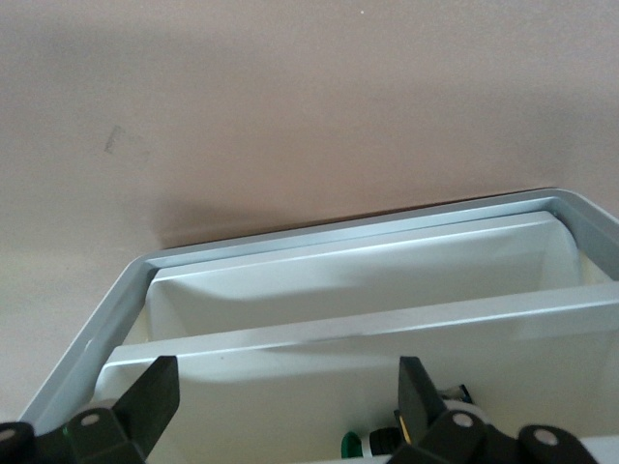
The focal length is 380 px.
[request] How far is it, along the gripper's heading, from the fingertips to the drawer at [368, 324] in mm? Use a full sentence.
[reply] The along-axis distance from the fingertips to the drawer at [368, 324] works out to 9 mm.
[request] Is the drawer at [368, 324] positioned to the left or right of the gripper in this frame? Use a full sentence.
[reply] Relative to the end effector, the drawer at [368, 324] falls on the right.
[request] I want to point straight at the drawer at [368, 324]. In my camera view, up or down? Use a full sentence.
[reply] To be aimed dead at the drawer at [368, 324], I should move in my camera view up.
